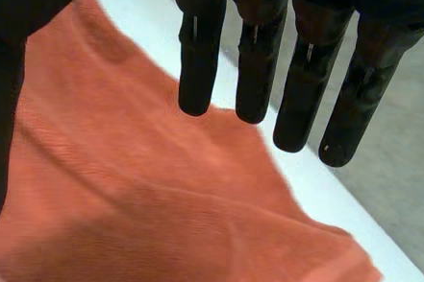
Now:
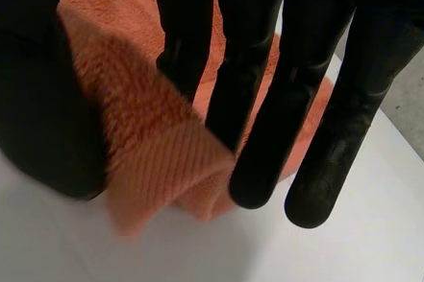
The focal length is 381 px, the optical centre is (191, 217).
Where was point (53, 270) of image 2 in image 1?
out of view
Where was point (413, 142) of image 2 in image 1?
[409, 253]
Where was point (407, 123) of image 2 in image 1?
[402, 238]
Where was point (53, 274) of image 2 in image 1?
out of view
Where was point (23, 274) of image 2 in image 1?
out of view
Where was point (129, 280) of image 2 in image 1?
out of view
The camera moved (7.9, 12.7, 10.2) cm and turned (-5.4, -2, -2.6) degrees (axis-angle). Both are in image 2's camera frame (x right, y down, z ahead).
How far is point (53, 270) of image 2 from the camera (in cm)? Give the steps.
In image 1: out of view, so can't triangulate
Depth by eye: about 11.7 cm
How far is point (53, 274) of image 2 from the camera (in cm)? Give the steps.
In image 1: out of view, so can't triangulate
Depth by eye: about 11.6 cm
